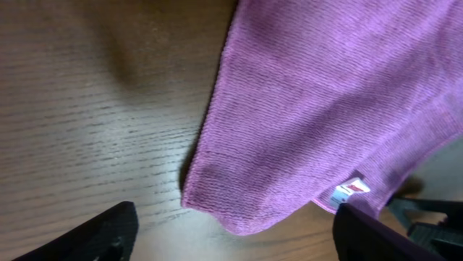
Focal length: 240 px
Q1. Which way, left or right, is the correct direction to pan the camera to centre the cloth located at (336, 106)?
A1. right

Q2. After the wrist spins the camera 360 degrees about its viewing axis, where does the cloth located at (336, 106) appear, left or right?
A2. right

